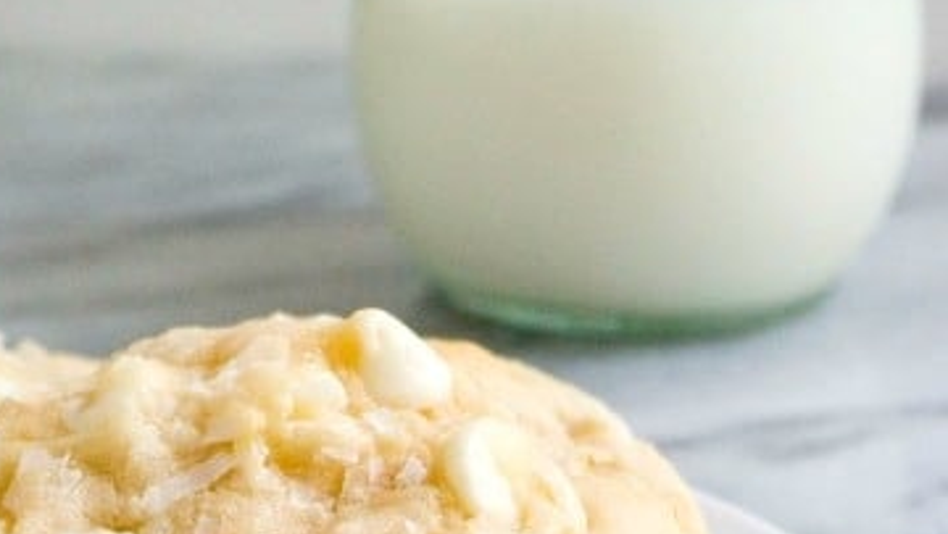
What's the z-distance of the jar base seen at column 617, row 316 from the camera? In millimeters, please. The camera is separated from the jar base seen at column 617, row 316 by 597 mm.
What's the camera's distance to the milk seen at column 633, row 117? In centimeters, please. Looking through the camera, the milk seen at column 633, row 117 is about 58.7 cm away.
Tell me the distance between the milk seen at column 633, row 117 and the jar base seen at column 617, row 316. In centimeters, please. Between the milk seen at column 633, row 117 and the jar base seen at column 617, row 316, the distance is 2.8 cm.
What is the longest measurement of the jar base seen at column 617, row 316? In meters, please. The real-world length of the jar base seen at column 617, row 316 comes to approximately 0.050 m.
